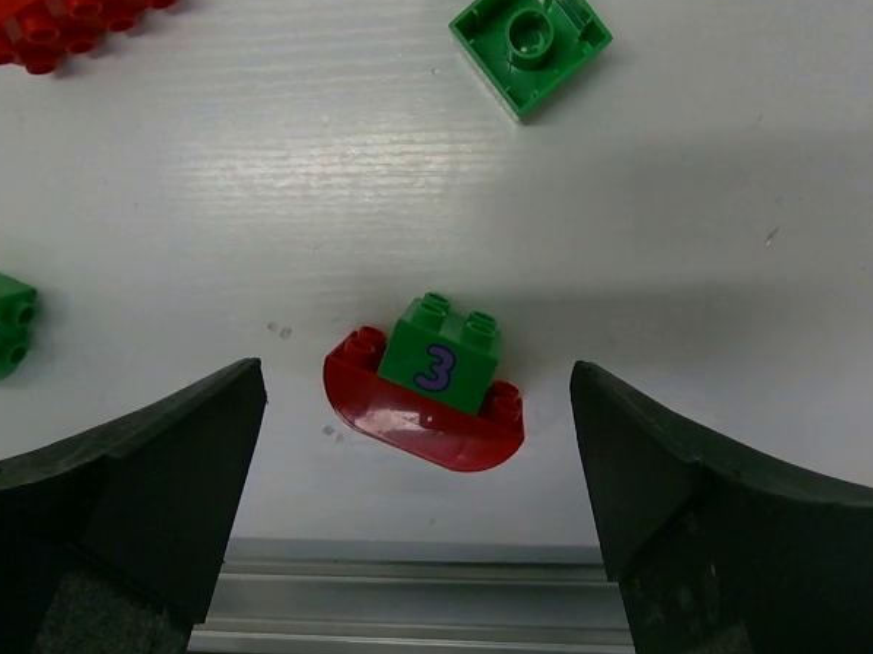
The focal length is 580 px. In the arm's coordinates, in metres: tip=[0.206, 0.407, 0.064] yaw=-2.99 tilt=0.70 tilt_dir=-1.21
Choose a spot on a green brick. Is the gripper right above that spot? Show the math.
Green brick: at (443, 352)
Going straight down, the gripper lands at: (427, 360)
Error right in the image ≈ 0.004 m
Error up in the image ≈ 0.002 m
Image right, in the arm's axes = (cos(yaw), sin(yaw)) = (cos(-2.99), sin(-2.99)) = (-0.989, -0.151)
Image up, in the arm's axes = (-sin(yaw), cos(yaw)) = (0.151, -0.989)
Move = error right × image right + error up × image up = 0.004 × (-0.989, -0.151) + 0.002 × (0.151, -0.989) = (-0.004, -0.003) m
Goal = tip + move = (0.206, 0.407) + (-0.004, -0.003) = (0.202, 0.404) m
Distance to move = √((-0.004)² + (-0.003)²) = 0.005 m
Lined up (within 0.02 m)? 0.005 < 0.02, so yes
